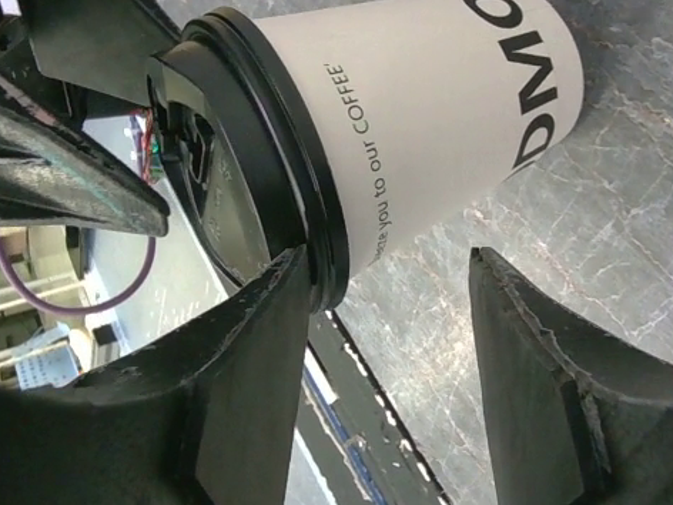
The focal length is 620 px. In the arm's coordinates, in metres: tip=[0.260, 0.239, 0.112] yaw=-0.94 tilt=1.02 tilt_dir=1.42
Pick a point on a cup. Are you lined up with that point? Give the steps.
Cup: at (421, 117)
Where the gripper would land, going straight down: (618, 190)
Offset right in the picture ≈ -0.009 m
Offset up in the picture ≈ 0.031 m
Picture right, in the arm's axes = (cos(yaw), sin(yaw)) = (cos(-0.94), sin(-0.94)) = (0.590, -0.808)
Picture up, in the arm's axes = (-sin(yaw), cos(yaw)) = (0.808, 0.590)
Move = offset right · picture right + offset up · picture up = -0.009 · (0.590, -0.808) + 0.031 · (0.808, 0.590) = (0.020, 0.026) m
New position = tip + move = (0.260, 0.239) + (0.020, 0.026) = (0.280, 0.265) m
Length of the move = √(0.020² + 0.026²) = 0.033 m
Lined up (within 0.02 m)? 0.033 ≥ 0.02, so no
